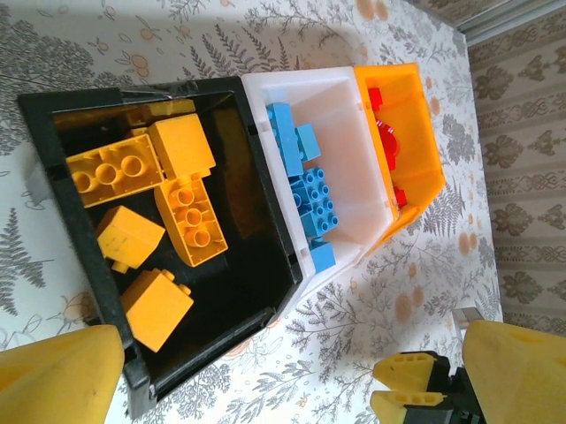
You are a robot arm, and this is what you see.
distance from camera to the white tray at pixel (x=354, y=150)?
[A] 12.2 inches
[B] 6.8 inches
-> A
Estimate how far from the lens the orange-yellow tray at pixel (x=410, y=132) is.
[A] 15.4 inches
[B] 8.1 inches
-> A
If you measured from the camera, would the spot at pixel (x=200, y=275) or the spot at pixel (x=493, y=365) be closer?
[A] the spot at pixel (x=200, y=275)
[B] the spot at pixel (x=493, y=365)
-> B
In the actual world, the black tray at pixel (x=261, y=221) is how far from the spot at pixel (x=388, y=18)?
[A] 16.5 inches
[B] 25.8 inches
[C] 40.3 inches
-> A
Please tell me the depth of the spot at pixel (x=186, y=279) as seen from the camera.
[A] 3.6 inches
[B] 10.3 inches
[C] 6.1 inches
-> B
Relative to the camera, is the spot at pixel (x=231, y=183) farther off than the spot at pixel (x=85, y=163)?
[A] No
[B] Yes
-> B
